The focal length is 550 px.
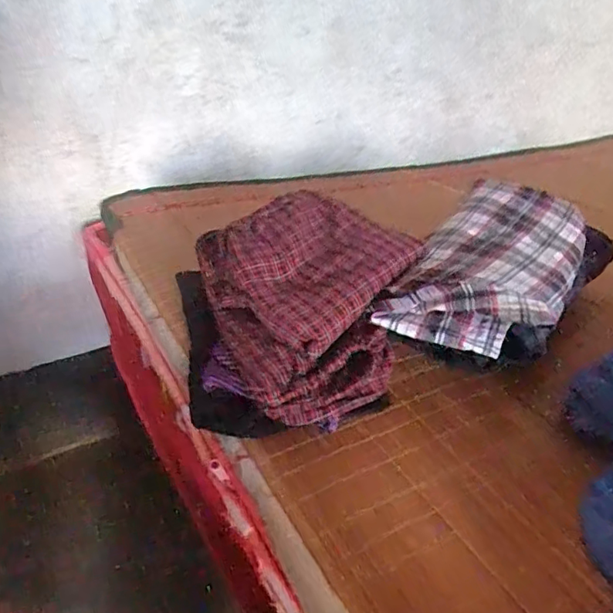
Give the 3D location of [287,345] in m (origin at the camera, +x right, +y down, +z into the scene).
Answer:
(-0.018, 0.038, 0.537)

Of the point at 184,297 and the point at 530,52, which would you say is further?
the point at 530,52

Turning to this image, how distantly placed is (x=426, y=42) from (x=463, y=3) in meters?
0.10

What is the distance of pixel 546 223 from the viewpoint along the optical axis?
0.64 m

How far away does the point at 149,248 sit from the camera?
1.16 metres

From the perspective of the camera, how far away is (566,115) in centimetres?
160.2

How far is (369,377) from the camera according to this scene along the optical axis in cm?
51.1

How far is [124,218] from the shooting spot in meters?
1.11

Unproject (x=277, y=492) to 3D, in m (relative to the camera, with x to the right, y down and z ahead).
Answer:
(-0.025, 0.159, 0.472)

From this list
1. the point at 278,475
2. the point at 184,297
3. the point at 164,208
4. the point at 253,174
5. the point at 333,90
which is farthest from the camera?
the point at 253,174

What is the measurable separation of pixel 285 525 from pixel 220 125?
107.5cm

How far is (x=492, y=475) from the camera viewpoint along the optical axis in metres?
0.47

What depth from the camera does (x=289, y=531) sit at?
17.60 inches

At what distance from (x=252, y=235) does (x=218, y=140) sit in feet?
2.66

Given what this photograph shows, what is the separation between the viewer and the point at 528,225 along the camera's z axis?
0.63 meters

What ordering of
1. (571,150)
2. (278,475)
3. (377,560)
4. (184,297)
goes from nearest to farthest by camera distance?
(377,560) < (278,475) < (184,297) < (571,150)

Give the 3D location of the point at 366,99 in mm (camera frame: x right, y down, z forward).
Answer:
(142, -493, 1314)

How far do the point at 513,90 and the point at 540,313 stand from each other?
1149mm

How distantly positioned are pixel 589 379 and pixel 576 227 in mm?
221

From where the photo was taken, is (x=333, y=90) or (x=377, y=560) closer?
(x=377, y=560)

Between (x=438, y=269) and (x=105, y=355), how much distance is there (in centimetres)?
100.9

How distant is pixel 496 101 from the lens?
1441mm
